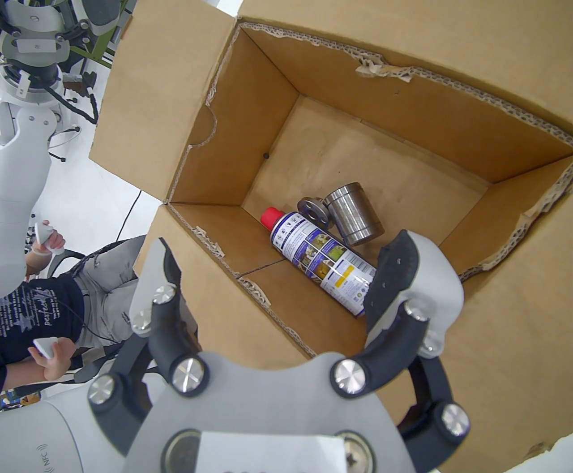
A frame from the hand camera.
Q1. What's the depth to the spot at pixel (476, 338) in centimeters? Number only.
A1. 12.8

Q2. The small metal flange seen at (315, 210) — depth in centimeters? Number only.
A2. 30.1

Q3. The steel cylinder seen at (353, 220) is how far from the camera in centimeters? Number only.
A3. 26.6

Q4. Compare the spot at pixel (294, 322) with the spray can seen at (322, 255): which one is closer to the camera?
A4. spot at pixel (294, 322)

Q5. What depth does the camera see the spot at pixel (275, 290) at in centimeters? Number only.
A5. 24.2

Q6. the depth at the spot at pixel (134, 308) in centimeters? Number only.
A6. 8.2

